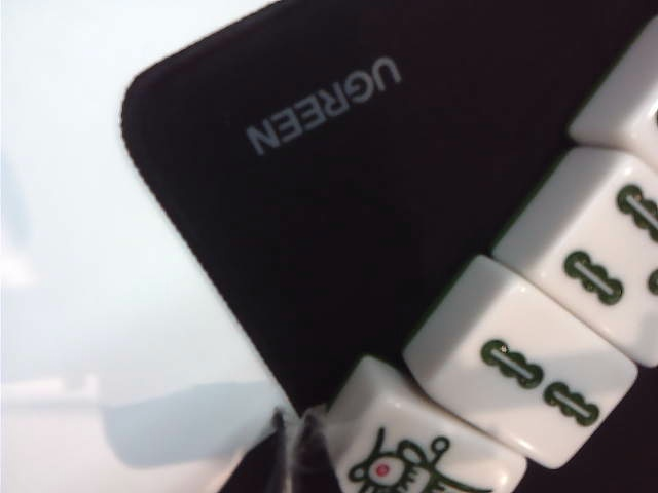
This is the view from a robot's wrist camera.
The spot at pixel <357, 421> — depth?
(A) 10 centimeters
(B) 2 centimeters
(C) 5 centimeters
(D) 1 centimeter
A
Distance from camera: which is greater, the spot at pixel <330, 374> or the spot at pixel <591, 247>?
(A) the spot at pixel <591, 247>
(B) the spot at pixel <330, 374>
B
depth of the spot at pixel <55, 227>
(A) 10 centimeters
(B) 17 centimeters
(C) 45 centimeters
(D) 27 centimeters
A
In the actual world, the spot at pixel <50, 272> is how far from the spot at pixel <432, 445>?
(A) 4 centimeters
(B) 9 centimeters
B
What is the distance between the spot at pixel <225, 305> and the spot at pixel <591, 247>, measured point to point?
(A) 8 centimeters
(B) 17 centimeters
A
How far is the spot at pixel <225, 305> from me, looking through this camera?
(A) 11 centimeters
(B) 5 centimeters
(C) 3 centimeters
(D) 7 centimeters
A
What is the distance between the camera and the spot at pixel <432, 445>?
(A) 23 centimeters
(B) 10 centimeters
B
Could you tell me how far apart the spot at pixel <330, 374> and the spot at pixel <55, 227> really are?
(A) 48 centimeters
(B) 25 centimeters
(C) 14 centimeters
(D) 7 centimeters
D
